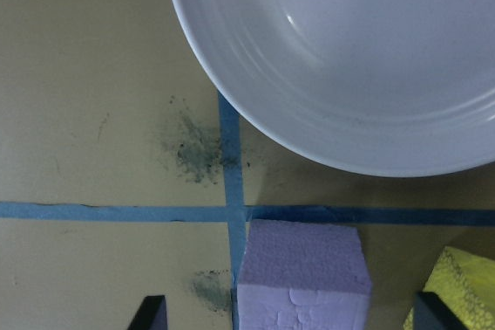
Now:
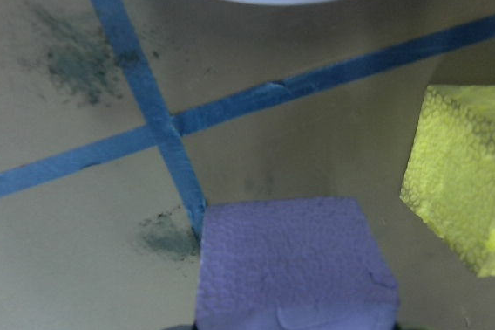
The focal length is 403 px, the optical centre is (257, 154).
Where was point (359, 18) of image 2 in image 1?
[400, 183]
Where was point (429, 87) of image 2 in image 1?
[446, 248]
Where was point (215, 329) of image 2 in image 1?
moved
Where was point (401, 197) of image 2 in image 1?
[404, 326]
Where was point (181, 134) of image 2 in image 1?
[247, 220]
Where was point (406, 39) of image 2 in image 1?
[435, 207]
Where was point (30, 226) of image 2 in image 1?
[122, 247]
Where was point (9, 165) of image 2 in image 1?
[127, 203]
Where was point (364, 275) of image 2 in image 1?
moved
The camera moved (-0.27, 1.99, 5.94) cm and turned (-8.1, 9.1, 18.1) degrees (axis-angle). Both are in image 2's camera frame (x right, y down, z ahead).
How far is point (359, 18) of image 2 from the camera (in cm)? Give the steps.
Same point in image 1: (400, 183)
Lens distortion: small
Without the rotation = (400, 183) rotated by (8.1, -9.1, -18.1) degrees = (326, 92)
Disparity in y = 92 − 18 = 74 px
Pixels from centre = 92 − 154 = -62 px
Depth = (focal length × move down − pixels from centre × move ahead) / disparity = (403 × 1.99 − (-62) × 5.94) / 74 = (801.97 − (-368.28)) / 74 = 1170.25 / 74 = 15.8 cm
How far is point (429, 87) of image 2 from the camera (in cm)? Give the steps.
Same point in image 1: (446, 248)
Lens distortion: small
Without the rotation = (446, 248) rotated by (8.1, -9.1, -18.1) degrees = (381, 138)
Disparity in y = 138 − 87 = 51 px
Pixels from centre = 138 − 154 = -16 px
Depth = (focal length × move down − pixels from centre × move ahead) / disparity = (403 × 1.99 − (-16) × 5.94) / 51 = (801.97 − (-95.04)) / 51 = 897.01 / 51 = 17.6 cm
